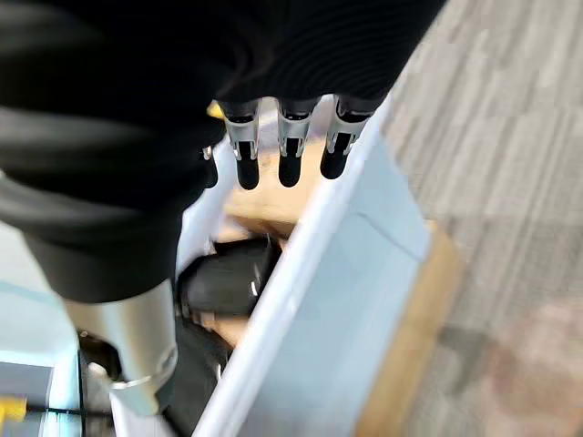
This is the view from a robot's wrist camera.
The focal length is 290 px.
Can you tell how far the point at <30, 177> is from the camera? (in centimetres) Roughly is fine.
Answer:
Estimated at 5 centimetres.
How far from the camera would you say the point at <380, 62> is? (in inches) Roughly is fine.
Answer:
3 inches from the camera.
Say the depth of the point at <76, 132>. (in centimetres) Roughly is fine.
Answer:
The point at <76, 132> sits about 4 centimetres away.
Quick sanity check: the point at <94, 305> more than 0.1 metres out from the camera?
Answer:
no
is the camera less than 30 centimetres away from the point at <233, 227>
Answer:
no
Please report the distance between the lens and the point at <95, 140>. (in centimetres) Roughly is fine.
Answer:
4 centimetres from the camera.
